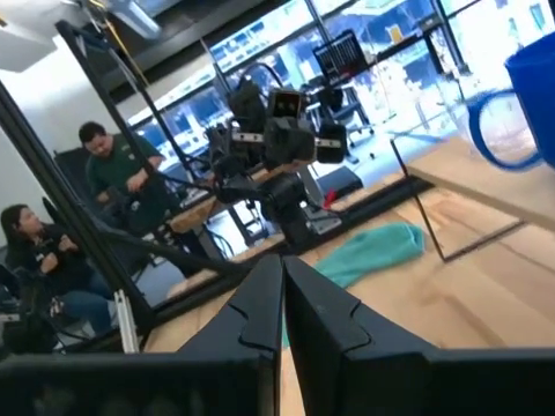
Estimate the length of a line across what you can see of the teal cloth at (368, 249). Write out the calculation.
Actual size: about 6.1 cm
Opposite edges: (361, 233), (377, 269)
Size in pixels = sqrt((377 - 361)^2 + (269 - 233)^2) = 39 px
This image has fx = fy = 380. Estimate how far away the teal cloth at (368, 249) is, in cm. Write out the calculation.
Distance from the camera = focal length * actual size / size in pixels = 380 * 6.1 / 39 = 59.4 cm
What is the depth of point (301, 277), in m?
0.090
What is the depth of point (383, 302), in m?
0.483
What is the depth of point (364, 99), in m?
4.124
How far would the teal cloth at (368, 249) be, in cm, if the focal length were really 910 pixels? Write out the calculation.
Distance from the camera = focal length * actual size / size in pixels = 910 * 6.1 / 39 = 142.3 cm
